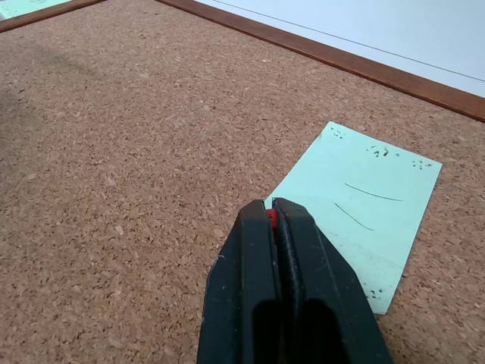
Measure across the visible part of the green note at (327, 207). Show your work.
Actual size ≈ 5.1 cm
Edges: (277, 188), (413, 240)
Size in pixels = √((413 − 277)² + (240 − 188)²) = 146 px
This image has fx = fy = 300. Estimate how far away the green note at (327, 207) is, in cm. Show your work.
Depth = focal length × actual size ÷ size in pixels = 300 × 5.1 ÷ 146 = 10.5 cm
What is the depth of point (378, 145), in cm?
13.1
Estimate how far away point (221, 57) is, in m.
0.189
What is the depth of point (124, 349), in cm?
8.1
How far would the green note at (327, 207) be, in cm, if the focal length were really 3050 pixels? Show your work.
Depth = focal length × actual size ÷ size in pixels = 3050 × 5.1 ÷ 146 = 106.5 cm
